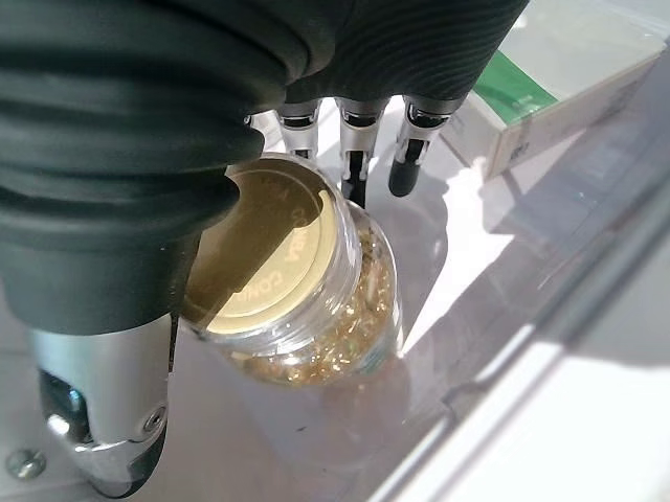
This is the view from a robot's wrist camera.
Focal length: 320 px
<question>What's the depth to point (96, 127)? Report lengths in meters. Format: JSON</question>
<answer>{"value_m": 0.039}</answer>
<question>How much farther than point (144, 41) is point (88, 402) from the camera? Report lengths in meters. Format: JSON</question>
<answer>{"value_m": 0.026}</answer>
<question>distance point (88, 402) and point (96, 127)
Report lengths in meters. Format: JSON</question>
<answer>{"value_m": 0.053}</answer>
